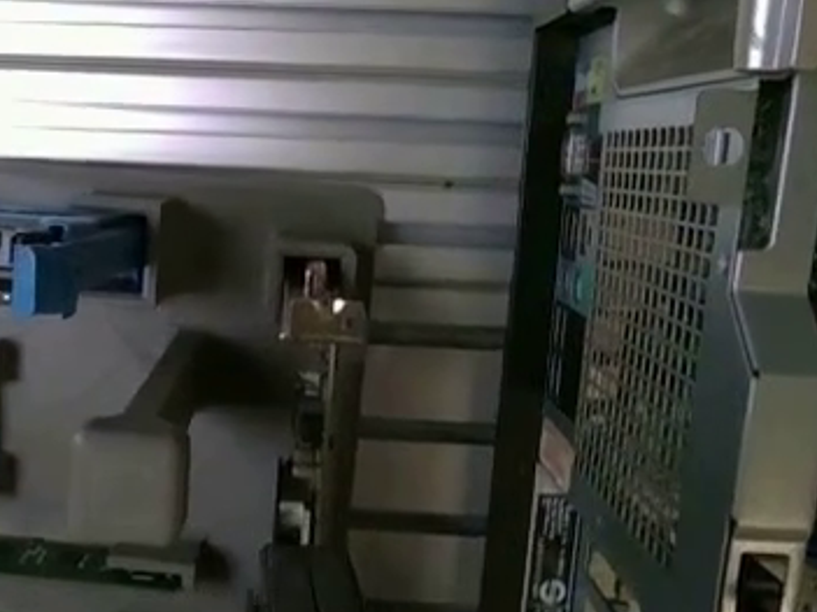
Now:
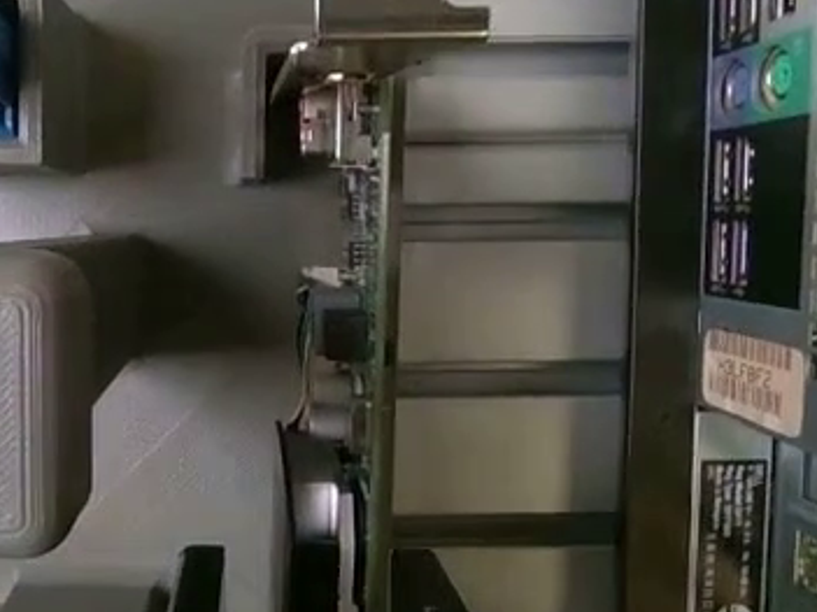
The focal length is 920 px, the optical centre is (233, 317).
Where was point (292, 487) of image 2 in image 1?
[279, 504]
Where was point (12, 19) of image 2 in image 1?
[142, 226]
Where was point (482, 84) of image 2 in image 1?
[423, 250]
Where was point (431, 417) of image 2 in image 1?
[382, 451]
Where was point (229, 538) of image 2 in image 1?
[250, 515]
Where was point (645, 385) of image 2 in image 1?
[507, 445]
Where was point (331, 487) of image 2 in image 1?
[299, 506]
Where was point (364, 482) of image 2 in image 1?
[315, 506]
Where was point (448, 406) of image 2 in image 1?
[390, 444]
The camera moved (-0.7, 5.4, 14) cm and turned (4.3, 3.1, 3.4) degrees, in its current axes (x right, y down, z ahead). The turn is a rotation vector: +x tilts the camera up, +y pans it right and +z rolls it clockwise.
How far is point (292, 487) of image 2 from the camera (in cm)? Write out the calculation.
Match in image 1: (279, 504)
Lens distortion: small
With the camera's turn undone = (279, 504) rotated by (-4.3, -3.1, -3.4) degrees = (243, 575)
Disparity in y = 575 - 487 = 88 px
Pixels from centre = 575 - 317 = 258 px
Depth = (focal length · move down - pixels from centre · move ahead) / disparity = (920 · 5.4 - 258 · 14) / 88 = (4968 - 3612) / 88 = 1356 / 88 = 15.4 cm
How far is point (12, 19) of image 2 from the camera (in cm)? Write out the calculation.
Match in image 1: (142, 226)
Lens distortion: small
With the camera's turn undone = (142, 226) rotated by (-4.3, -3.1, -3.4) degrees = (89, 302)
Disparity in y = 302 - 19 = 283 px
Pixels from centre = 302 - 317 = -15 px
Depth = (focal length · move down - pixels from centre · move ahead) / disparity = (920 · 5.4 - (-15) · 14) / 283 = (4968 - (-210)) / 283 = 5178 / 283 = 18.3 cm
